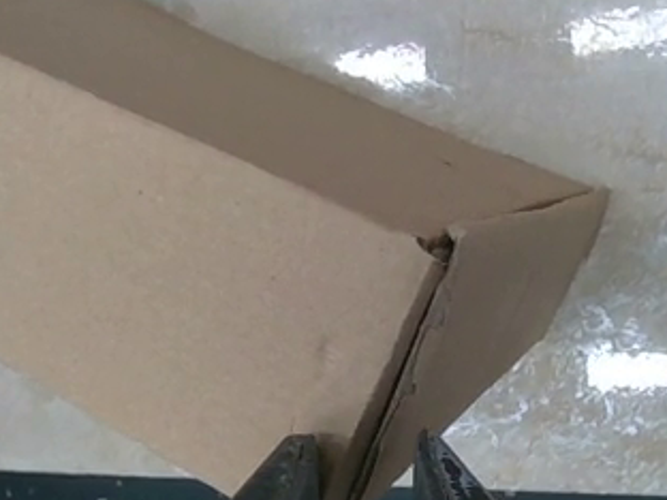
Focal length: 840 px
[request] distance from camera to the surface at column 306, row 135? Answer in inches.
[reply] 7.9
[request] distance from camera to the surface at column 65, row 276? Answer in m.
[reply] 0.169
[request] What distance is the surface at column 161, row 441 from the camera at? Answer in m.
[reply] 0.162
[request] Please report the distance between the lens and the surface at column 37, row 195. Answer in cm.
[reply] 17.0
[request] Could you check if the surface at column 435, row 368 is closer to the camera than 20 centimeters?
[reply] Yep
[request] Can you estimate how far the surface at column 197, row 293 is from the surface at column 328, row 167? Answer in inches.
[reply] 1.5
